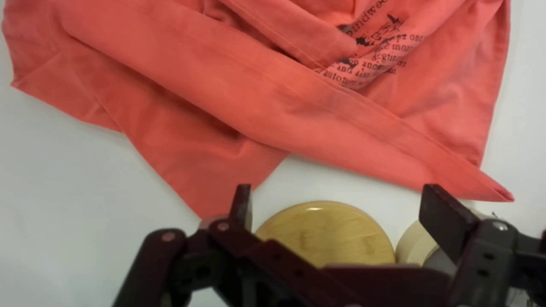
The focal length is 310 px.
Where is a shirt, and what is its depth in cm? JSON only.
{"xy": [222, 89], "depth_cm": 24.8}
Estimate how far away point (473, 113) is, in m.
0.293
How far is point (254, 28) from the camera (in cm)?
23.3
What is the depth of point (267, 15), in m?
0.213
